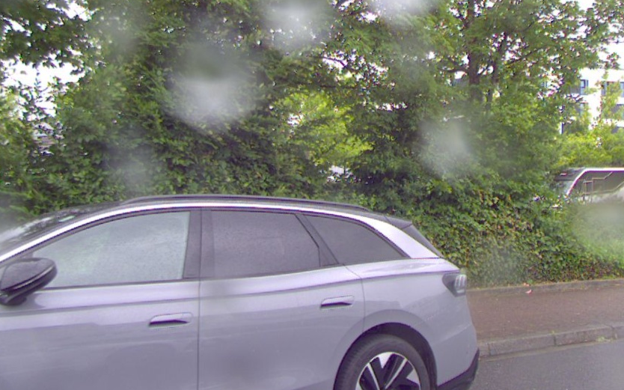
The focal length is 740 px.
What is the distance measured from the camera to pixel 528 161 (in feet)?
41.6

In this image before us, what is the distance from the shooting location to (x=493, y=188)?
11746 millimetres

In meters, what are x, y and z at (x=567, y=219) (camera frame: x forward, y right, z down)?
(12.33, 4.20, 0.39)

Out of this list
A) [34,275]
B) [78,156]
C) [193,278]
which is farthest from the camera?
[78,156]

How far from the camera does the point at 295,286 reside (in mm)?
4251

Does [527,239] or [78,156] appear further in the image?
[527,239]

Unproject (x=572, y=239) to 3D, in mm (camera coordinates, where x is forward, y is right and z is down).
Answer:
(12184, 4220, 698)

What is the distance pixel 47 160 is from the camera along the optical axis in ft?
28.6

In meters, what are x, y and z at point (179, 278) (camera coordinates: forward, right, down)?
(3.89, -0.71, 0.43)

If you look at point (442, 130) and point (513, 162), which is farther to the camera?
point (513, 162)

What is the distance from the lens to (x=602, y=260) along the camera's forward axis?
41.1ft

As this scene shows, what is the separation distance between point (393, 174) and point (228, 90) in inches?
149

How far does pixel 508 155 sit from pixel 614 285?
2529mm

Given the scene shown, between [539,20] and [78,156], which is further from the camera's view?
[539,20]

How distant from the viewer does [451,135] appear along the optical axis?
37.2ft

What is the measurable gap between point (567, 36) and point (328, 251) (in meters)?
10.9

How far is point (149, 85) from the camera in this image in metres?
8.40

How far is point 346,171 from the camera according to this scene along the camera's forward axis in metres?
11.8

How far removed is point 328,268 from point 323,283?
15cm

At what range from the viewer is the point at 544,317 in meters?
8.94

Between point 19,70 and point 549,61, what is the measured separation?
1052 cm

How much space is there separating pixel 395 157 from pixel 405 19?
2283 mm

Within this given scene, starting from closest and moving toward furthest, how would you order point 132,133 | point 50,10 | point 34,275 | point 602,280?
point 34,275 < point 132,133 < point 50,10 < point 602,280
